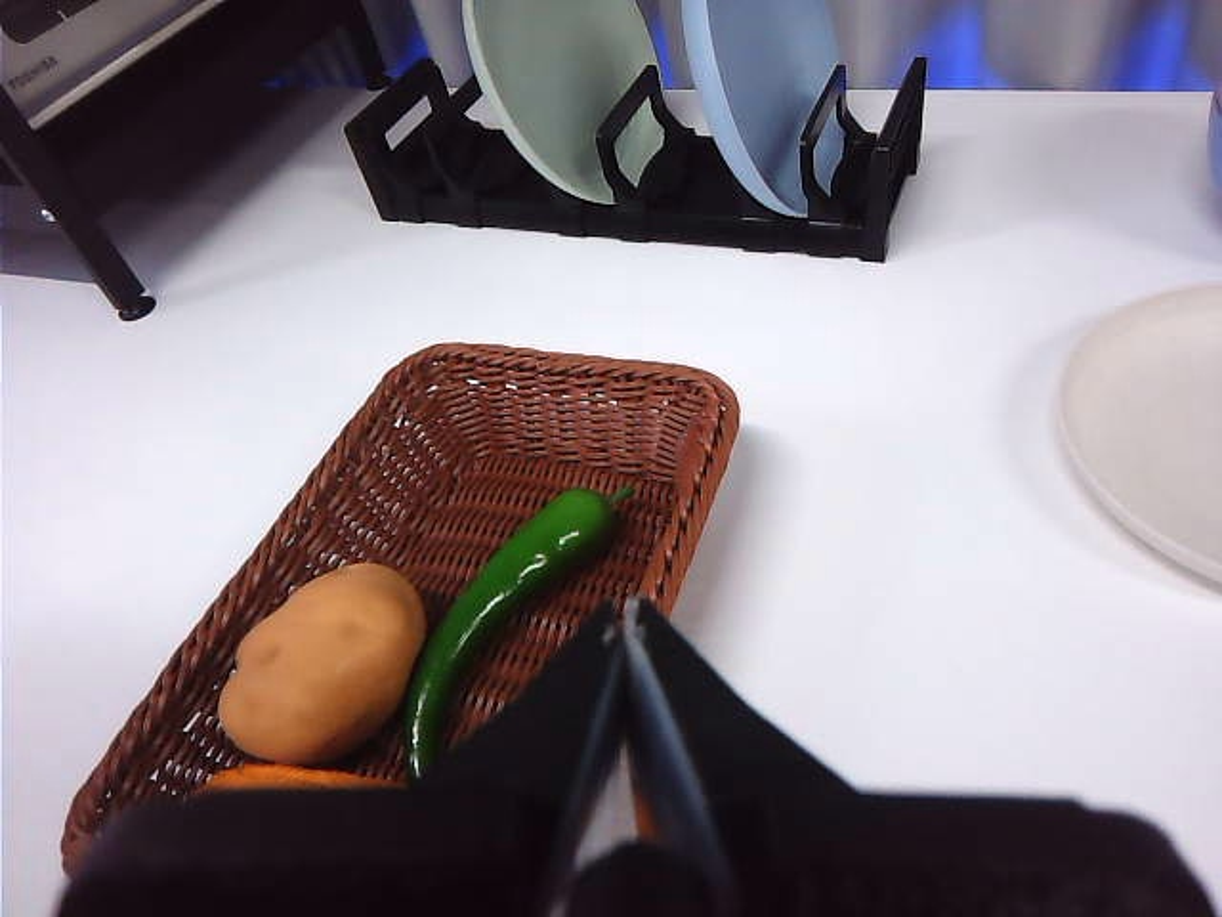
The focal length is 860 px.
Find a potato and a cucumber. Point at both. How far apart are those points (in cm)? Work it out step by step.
Potato: pixel (321, 661), depth ≈ 34.0 cm
Cucumber: pixel (501, 608), depth ≈ 38.4 cm
Difference in the image plane ≈ 6.5 cm
Depth difference = 38.4 - 34.0 = 4.4 cm
Straight-line distance = sqrt(difference in the image plane^2 + depth difference^2) = sqrt(6.5^2 + 4.4^2) = 7.8 cm
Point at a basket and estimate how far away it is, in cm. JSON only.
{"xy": [480, 430], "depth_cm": 48.2}
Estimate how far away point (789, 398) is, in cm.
49.6
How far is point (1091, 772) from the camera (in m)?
0.332
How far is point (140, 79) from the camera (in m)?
0.645
